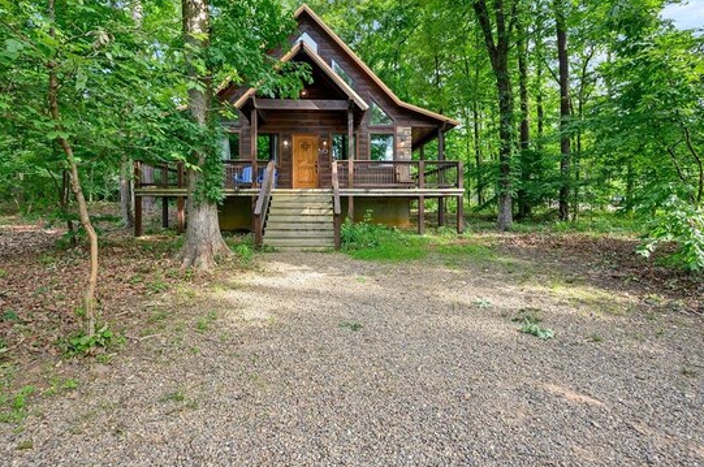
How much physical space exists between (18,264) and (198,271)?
11.2 ft

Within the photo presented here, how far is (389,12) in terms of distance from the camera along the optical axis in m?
18.3

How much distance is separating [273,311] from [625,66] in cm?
652

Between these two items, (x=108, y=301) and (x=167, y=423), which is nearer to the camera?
(x=167, y=423)

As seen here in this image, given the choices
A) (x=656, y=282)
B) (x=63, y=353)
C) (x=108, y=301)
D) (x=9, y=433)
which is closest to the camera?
(x=9, y=433)

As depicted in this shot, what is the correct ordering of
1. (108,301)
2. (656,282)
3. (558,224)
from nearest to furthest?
1. (108,301)
2. (656,282)
3. (558,224)

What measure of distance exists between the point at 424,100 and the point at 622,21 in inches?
528

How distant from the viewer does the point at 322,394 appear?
2948mm

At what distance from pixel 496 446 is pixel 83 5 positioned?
5.81m

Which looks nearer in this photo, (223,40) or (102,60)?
(102,60)

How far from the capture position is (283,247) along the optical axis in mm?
8820

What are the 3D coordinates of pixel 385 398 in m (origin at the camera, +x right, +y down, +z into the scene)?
(0.25, 1.23, 2.91)

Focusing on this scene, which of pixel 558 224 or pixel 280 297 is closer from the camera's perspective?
pixel 280 297

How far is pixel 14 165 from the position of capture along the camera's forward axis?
5.71m

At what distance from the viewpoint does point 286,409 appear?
275cm

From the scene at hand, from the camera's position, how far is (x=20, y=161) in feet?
19.3

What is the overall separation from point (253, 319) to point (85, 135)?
2562 millimetres

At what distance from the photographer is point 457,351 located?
3765 mm

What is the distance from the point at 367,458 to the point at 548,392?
5.34 feet

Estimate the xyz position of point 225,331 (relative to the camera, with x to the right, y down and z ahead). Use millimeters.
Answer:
(-1382, 1058, 4163)

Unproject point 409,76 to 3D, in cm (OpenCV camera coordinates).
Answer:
(290, -803, 1903)

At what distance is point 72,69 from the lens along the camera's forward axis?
270 cm

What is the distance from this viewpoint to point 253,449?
2.33 meters
